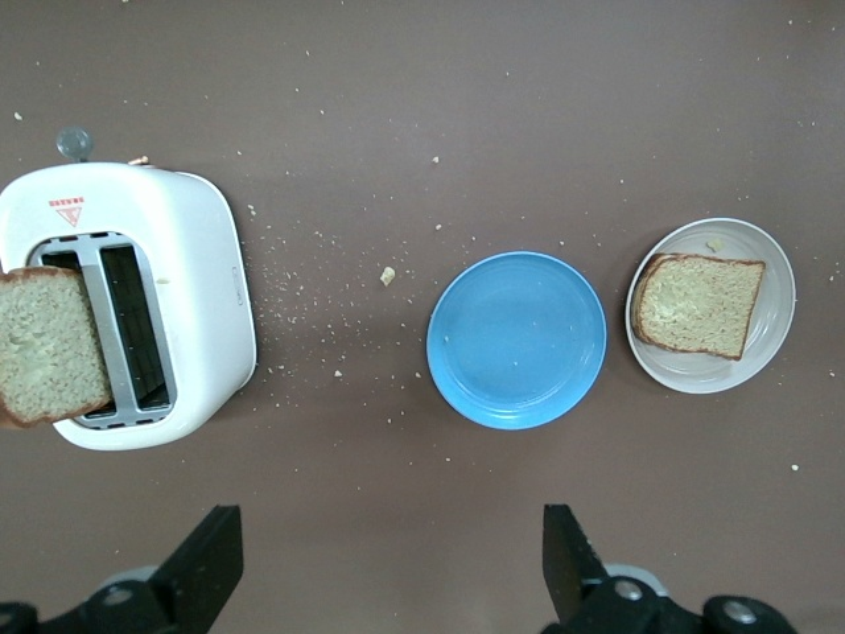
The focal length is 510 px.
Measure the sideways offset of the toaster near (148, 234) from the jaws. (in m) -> 0.194 m to the left
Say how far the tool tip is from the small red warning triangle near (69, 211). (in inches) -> 13.7 in
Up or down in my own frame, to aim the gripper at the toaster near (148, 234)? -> up
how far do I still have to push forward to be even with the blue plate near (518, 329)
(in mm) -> 409 mm
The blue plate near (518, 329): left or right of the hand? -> right
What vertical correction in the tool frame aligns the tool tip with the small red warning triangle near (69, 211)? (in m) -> 0.124 m up
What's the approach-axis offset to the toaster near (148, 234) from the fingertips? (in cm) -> 21.8 cm
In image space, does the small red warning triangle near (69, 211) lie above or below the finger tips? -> above
